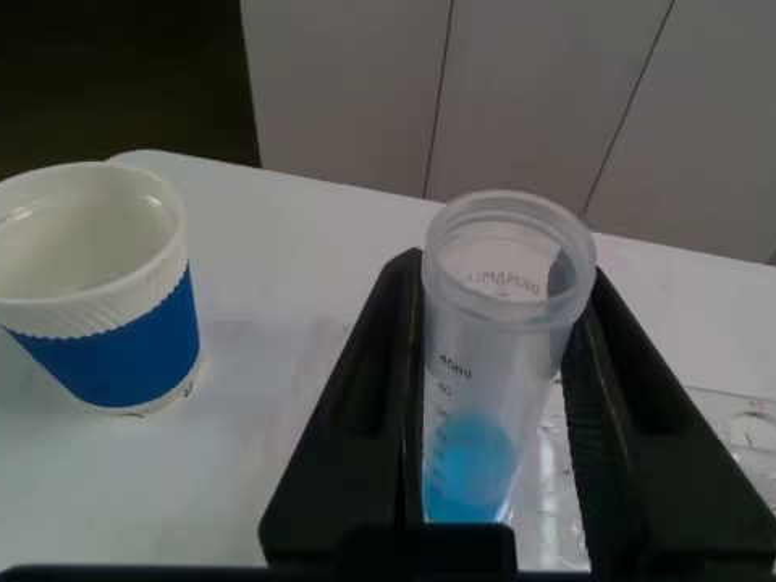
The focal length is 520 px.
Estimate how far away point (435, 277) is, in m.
0.098
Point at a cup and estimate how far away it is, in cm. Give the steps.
Position in the image: (60, 251)
Edge pixels: (27, 349), (171, 188)
Span in the image = √((171 − 27)² + (349 − 188)²) = 216 px
Physical span ≈ 7.9 cm
Distance from the camera = focal length × physical span ÷ span in the image = 520 × 7.9 ÷ 216 = 19.0 cm
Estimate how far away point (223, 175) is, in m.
0.363
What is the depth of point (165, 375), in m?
0.231
